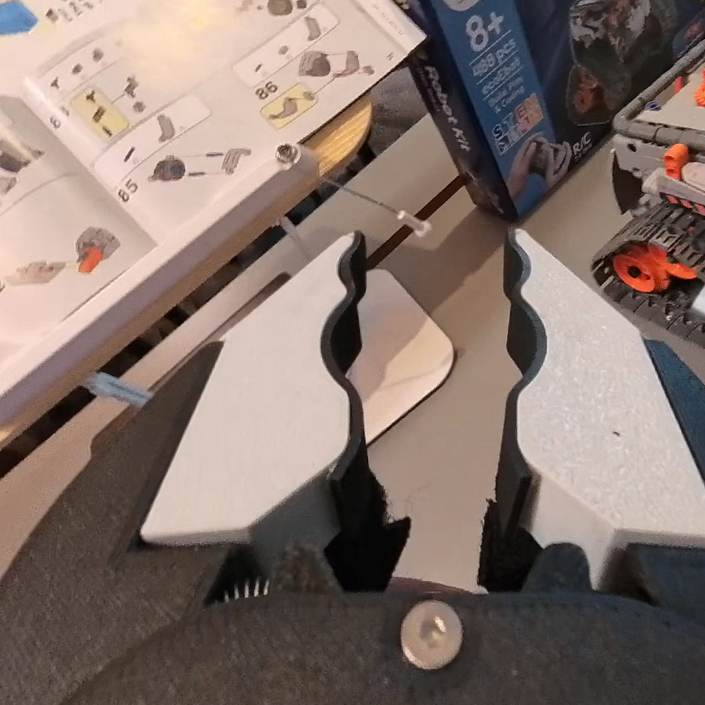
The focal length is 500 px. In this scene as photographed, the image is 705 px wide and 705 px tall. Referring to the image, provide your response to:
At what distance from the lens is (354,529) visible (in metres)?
0.31

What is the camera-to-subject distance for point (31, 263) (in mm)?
284

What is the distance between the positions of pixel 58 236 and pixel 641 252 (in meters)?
0.32

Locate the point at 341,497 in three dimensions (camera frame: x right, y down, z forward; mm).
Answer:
(0, 20, 76)

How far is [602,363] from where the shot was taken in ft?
0.27

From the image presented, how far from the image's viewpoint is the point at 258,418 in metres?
0.08

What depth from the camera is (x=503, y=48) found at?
0.31m

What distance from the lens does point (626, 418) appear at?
2.86 inches

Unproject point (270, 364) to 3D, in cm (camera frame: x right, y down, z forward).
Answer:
(-1.3, 0.1, 9.2)

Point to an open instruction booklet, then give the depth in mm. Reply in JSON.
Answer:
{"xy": [54, 54], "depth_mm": 298}

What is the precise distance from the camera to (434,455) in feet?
1.06

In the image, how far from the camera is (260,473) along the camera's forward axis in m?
0.07

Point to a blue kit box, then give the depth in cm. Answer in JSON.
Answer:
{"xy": [582, 2], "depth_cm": 31.4}
